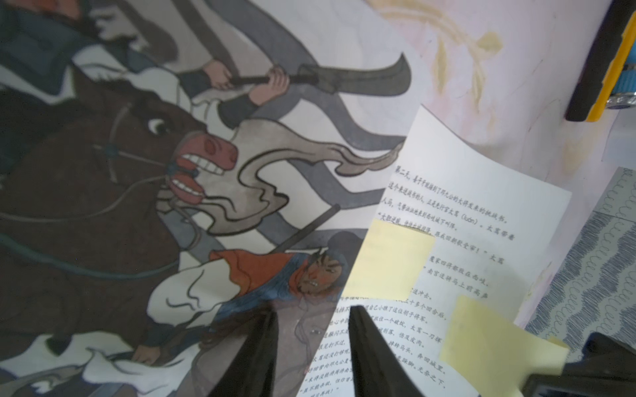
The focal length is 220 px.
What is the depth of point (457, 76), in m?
0.13
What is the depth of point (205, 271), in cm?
7.5
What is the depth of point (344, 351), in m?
0.16
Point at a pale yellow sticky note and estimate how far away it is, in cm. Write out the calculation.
Location: (394, 252)
Endpoints: (376, 298), (404, 226)
Apparent size = sqrt((404 - 376)^2 + (298 - 226)^2) = 77 px
Actual size ≈ 5.1 cm
Distance = focal length * actual size / apparent size = 220 * 5.1 / 77 = 14.6 cm
